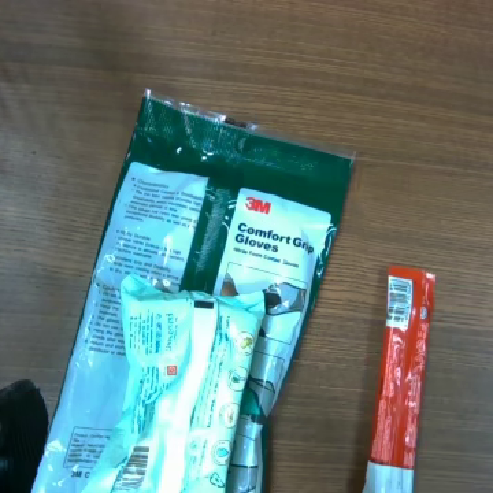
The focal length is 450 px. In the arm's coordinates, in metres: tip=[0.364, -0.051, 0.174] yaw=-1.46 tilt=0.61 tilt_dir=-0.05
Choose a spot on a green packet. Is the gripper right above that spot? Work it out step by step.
Green packet: at (226, 210)
Going straight down, the gripper lands at: (245, 348)
Offset right in the picture ≈ -0.012 m
Offset up in the picture ≈ 0.081 m
Picture right, in the arm's axes = (cos(yaw), sin(yaw)) = (cos(-1.46), sin(-1.46)) = (0.111, -0.994)
Picture up, in the arm's axes = (-sin(yaw), cos(yaw)) = (0.994, 0.111)
Move = offset right * picture right + offset up * picture up = -0.012 * (0.111, -0.994) + 0.081 * (0.994, 0.111) = (0.079, 0.021) m
Target = tip + move = (0.364, -0.051) + (0.079, 0.021) = (0.443, -0.030) m
Length of the move = sqrt(0.079^2 + 0.021^2) = 0.082 m
Lined up (within 0.02 m)? 0.082 >= 0.02, so no
